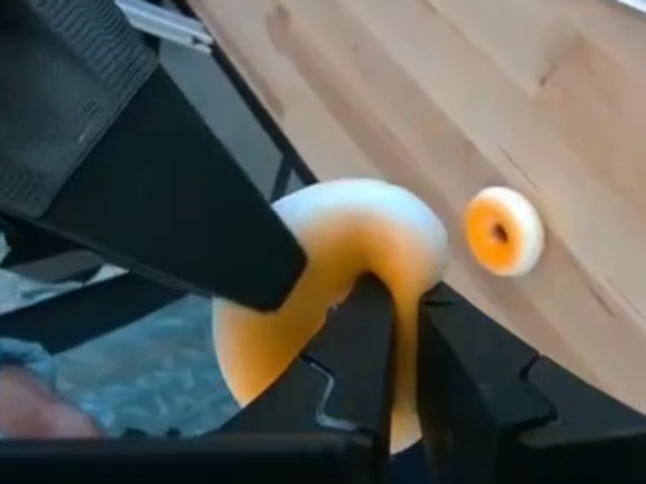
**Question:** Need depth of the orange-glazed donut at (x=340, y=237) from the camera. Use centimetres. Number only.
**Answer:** 10.1

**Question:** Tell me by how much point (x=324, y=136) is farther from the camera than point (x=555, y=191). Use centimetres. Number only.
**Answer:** 16.0

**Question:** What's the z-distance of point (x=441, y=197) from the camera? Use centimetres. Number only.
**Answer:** 38.3

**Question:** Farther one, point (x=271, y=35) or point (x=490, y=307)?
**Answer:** point (x=271, y=35)

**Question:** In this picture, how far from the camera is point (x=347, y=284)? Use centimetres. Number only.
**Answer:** 10.2

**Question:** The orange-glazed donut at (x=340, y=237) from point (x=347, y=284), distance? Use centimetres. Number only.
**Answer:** 0.8

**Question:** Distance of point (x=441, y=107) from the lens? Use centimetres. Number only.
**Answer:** 36.0

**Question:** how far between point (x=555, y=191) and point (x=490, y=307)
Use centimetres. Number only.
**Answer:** 9.4

